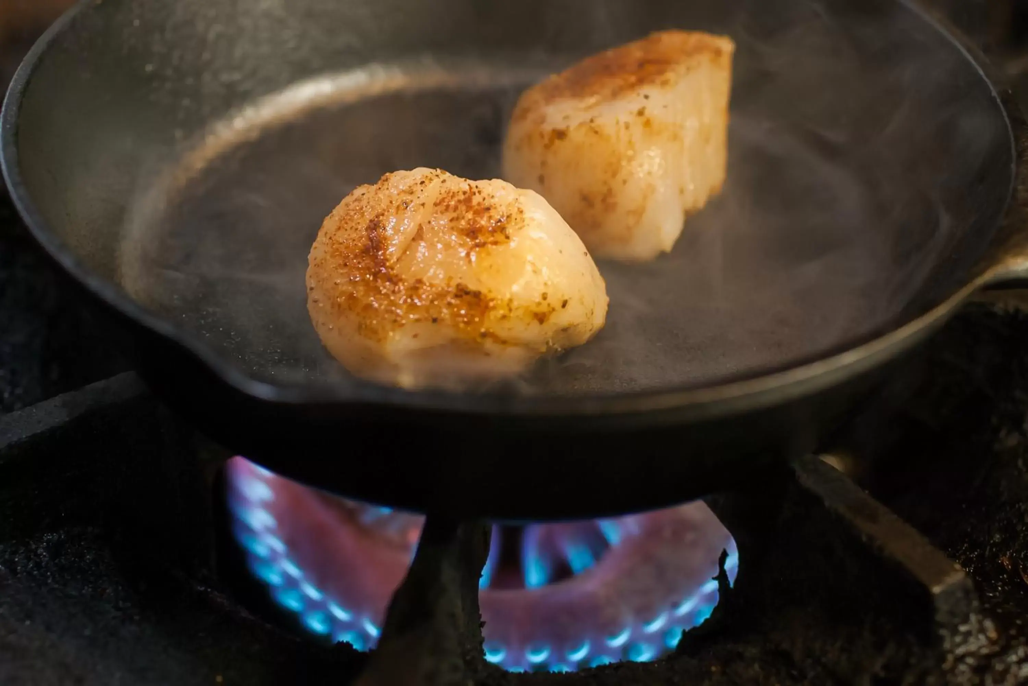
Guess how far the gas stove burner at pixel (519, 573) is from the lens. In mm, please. approximately 228 mm
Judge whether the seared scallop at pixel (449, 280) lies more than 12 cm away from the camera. yes
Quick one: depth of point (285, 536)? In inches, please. approximately 9.0 in
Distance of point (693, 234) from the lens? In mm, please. approximately 244 mm
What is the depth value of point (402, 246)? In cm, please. approximately 20.3 cm
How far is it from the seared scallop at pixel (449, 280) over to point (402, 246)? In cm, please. approximately 1.1 cm
